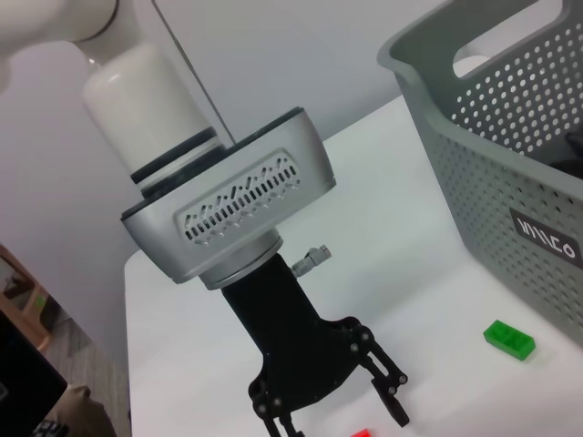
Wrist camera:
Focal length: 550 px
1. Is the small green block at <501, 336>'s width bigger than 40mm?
Nope.
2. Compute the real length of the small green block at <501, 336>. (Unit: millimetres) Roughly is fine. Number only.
32
